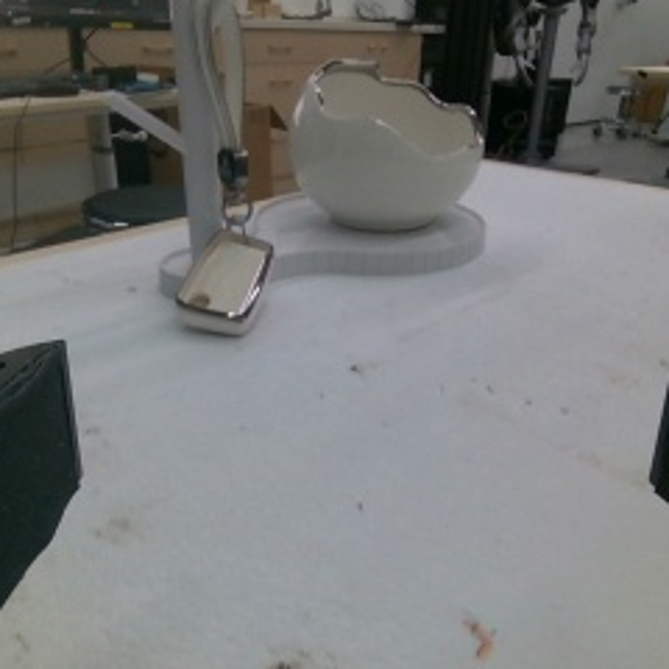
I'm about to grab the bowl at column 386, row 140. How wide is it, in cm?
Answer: 12 cm
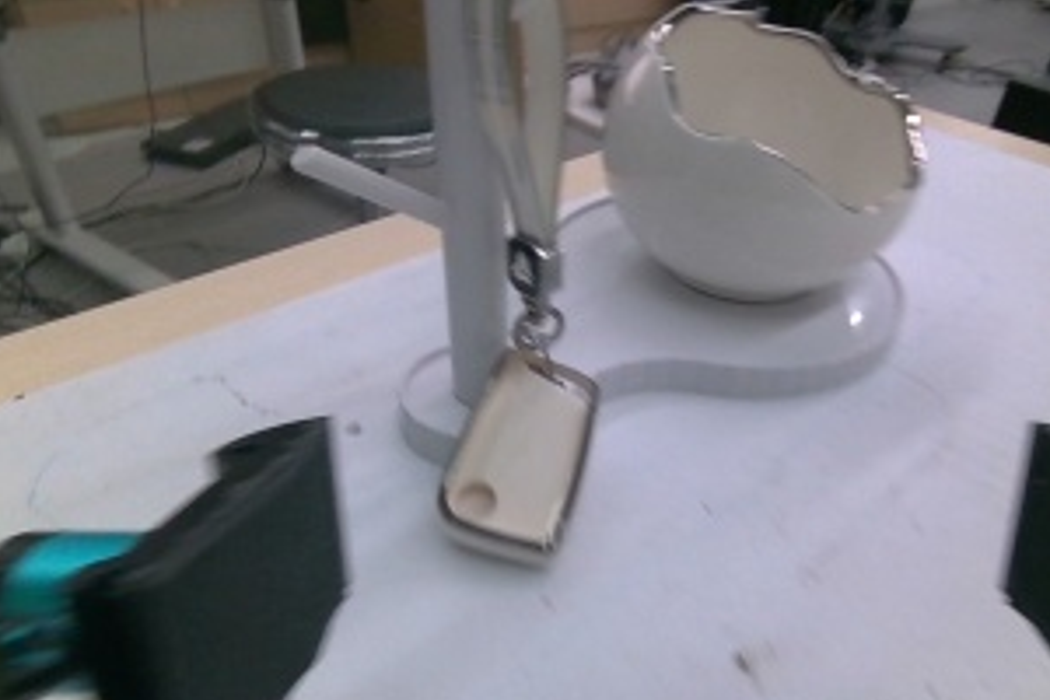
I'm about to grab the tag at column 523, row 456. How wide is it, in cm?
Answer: 4 cm
